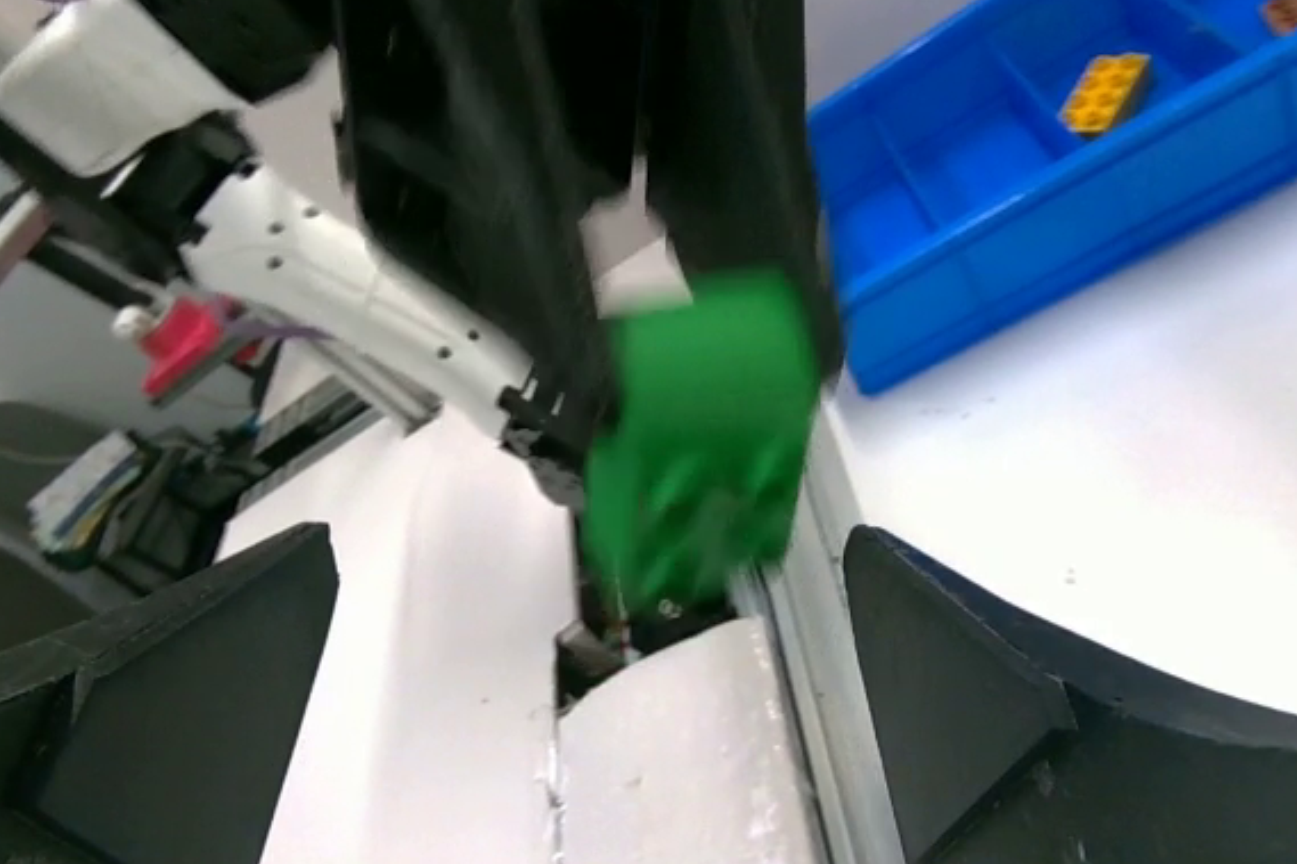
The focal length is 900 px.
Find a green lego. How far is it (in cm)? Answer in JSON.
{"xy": [696, 473], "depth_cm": 13.7}
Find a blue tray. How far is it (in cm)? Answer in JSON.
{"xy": [963, 101], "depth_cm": 60.1}
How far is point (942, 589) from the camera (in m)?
0.110
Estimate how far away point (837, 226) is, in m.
0.651
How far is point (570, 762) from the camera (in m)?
0.517
